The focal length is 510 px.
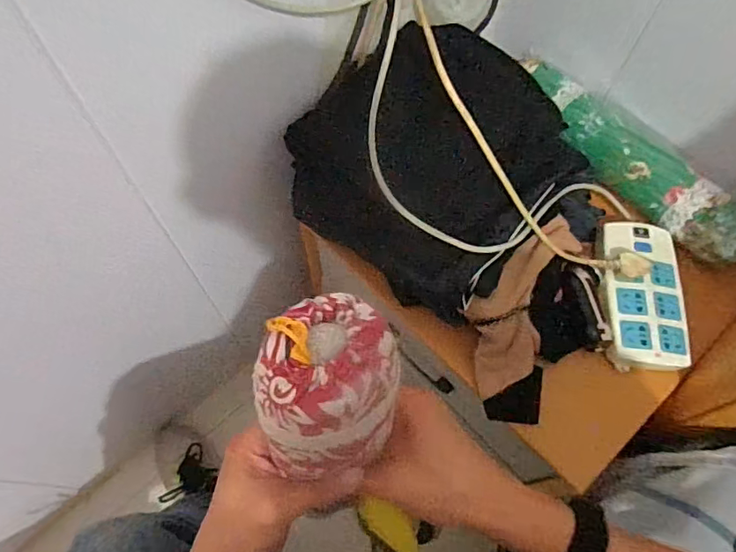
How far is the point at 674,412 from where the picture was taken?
65.0 cm

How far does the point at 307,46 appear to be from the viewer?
55.6 centimetres

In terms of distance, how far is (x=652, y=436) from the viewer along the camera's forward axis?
2.178ft

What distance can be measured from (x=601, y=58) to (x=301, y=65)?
1.413 feet

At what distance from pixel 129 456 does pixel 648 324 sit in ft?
3.039

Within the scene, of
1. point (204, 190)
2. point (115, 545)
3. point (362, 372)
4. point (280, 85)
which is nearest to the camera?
point (362, 372)

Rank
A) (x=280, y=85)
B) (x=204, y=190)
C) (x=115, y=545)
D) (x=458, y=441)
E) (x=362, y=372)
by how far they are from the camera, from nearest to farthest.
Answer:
(x=362, y=372), (x=458, y=441), (x=115, y=545), (x=280, y=85), (x=204, y=190)

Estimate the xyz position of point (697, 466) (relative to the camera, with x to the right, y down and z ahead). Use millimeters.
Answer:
(352, 205, 578)

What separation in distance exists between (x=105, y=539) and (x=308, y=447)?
31.9cm

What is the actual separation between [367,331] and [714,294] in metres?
0.648

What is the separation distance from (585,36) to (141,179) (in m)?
0.618

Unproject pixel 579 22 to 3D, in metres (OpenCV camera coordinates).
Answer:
(0.288, -0.347, 0.726)

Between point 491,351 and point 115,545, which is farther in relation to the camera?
point 491,351

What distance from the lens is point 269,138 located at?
625 mm

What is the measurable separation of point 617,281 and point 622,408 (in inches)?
6.01

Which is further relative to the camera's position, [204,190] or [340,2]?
[204,190]

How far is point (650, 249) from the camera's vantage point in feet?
2.230

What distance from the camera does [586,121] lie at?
0.729 meters

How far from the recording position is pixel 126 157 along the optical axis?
1.641 ft

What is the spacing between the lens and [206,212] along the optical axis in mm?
668

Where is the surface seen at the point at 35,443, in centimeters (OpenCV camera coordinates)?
(-59.3, 30.0, 88.0)

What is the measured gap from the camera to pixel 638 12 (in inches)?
26.07

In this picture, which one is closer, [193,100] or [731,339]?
[193,100]
